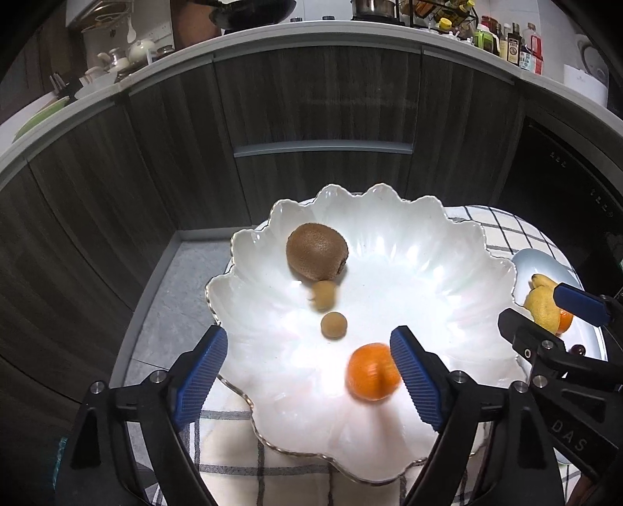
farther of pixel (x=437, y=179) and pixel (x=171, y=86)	Pixel (x=437, y=179).
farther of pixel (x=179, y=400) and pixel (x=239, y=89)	Pixel (x=239, y=89).
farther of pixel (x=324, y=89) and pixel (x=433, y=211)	Pixel (x=324, y=89).
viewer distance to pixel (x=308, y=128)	650 millimeters.
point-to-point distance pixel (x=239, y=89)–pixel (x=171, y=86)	237 millimeters.
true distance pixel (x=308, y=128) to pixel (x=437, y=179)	481 millimeters.
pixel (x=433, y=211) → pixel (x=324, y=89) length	538 millimeters.
